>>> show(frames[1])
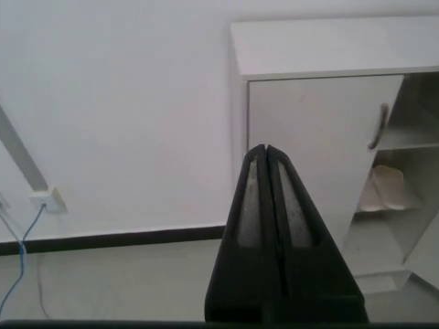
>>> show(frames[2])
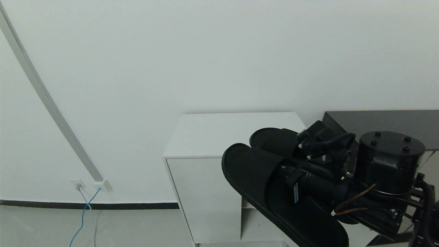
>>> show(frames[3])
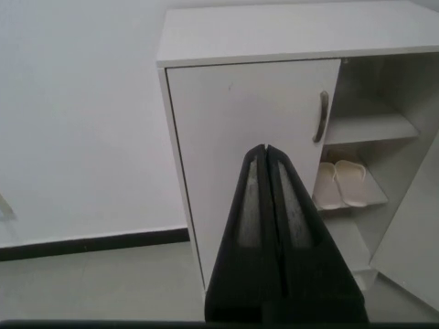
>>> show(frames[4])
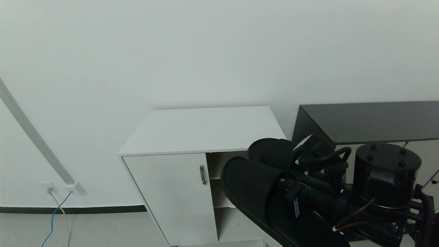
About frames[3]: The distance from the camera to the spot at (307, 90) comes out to 14.1 inches.
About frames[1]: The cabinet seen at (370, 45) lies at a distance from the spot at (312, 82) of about 5.2 inches.
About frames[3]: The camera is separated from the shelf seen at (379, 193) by 24.7 inches.
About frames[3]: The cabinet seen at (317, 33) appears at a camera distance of 14.6 inches.
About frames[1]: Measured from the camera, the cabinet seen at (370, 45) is 16.2 inches away.
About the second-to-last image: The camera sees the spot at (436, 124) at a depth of 18.0 inches.
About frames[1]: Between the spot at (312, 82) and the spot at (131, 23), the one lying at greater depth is the spot at (131, 23).
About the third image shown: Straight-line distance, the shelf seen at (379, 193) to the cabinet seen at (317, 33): 16.2 inches.
